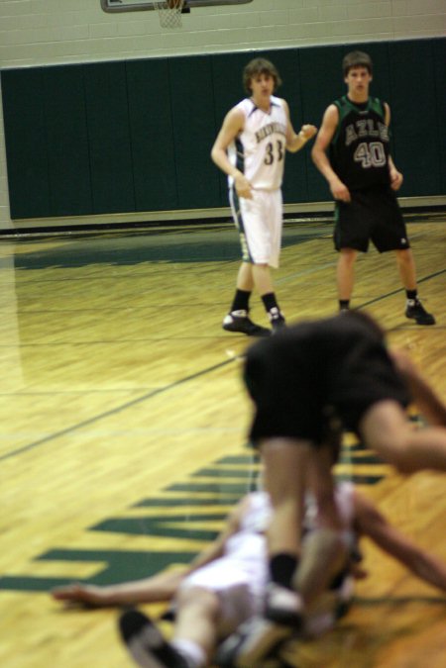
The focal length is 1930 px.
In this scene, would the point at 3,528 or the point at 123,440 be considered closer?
the point at 3,528

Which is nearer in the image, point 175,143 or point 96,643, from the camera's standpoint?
point 96,643

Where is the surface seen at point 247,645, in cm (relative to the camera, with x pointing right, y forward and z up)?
(6, 444, -72)

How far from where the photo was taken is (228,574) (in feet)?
16.4

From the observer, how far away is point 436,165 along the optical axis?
28295 mm

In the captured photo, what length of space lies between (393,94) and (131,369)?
17.5 m

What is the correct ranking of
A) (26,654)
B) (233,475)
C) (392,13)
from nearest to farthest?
(26,654) < (233,475) < (392,13)

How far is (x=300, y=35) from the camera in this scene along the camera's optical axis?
28.6 meters

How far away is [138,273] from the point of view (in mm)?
20497

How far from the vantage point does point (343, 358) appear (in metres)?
5.09

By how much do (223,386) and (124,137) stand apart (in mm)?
19766

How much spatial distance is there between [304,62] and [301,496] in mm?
23969

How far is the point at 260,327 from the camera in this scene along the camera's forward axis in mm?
13288

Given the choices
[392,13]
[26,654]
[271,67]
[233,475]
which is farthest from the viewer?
[392,13]

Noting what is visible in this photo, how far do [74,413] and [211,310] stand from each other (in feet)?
18.6

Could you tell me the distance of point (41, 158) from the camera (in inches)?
1198

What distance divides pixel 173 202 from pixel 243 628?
25490 millimetres

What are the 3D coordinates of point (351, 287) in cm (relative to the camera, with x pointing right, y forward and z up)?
(86, 1297, 31)

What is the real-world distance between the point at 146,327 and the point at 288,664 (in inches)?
390

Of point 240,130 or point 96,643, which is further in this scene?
point 240,130

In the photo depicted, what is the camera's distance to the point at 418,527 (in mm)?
6272

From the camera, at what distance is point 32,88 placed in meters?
30.2

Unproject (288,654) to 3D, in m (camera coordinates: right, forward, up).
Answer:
(0.16, 4.81, -0.80)
